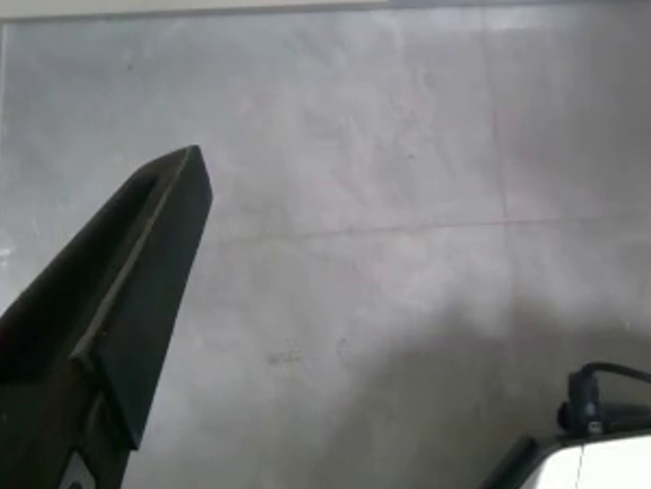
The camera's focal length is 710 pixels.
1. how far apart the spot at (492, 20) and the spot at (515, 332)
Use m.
0.365 m
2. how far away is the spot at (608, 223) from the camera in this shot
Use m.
0.762 m
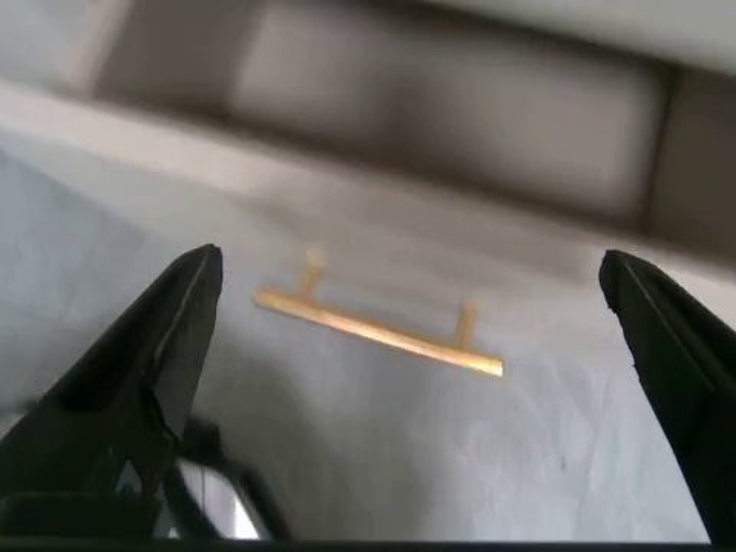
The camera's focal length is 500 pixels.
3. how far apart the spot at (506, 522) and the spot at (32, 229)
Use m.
0.787 m
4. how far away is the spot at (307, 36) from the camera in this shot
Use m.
0.421 m
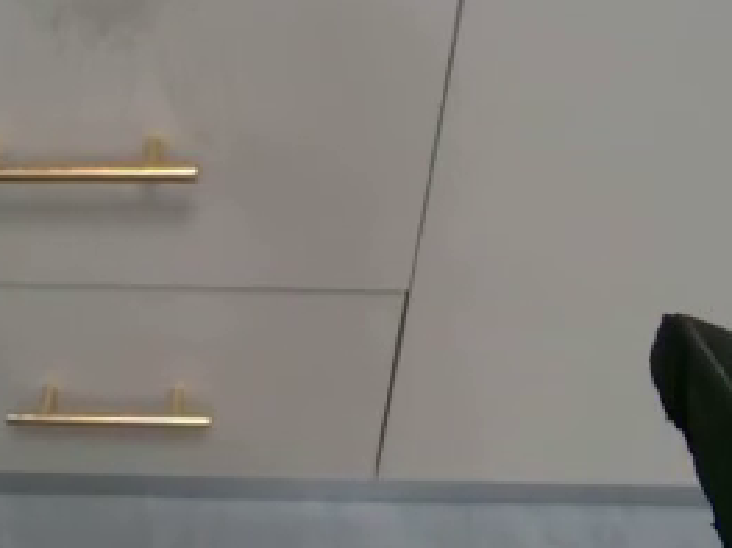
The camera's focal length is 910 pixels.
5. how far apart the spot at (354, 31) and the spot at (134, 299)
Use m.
0.241 m
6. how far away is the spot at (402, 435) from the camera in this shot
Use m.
0.752 m
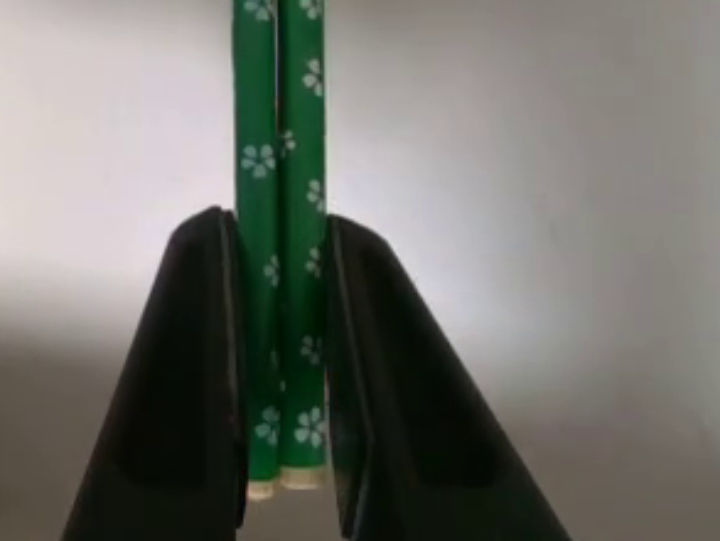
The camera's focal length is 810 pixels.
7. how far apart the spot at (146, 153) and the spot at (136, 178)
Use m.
0.007 m
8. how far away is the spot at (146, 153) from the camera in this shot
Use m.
0.198 m
